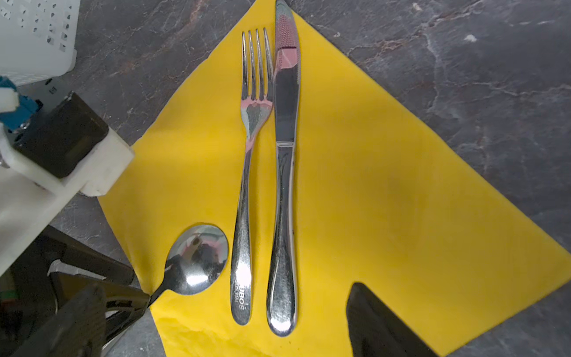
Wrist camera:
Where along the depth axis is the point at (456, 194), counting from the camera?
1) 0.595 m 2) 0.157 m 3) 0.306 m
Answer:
2)
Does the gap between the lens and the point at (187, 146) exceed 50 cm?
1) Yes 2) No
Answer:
2)
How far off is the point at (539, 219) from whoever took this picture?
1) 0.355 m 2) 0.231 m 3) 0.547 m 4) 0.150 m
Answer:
4)
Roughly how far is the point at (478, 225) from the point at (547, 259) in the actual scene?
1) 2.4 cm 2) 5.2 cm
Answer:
1)
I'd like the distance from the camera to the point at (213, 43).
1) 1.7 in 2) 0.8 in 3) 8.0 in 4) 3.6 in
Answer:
3)
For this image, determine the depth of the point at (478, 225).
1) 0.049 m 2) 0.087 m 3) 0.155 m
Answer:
3)
